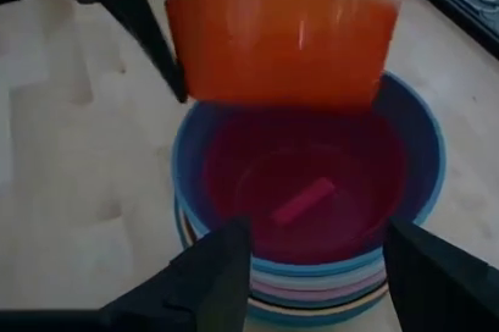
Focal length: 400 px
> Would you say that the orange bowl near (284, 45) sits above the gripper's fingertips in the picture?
Yes.
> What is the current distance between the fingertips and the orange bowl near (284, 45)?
3.7 in, roughly.
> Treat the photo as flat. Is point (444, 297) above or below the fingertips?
Point (444, 297) appears below the fingertips in the photo.
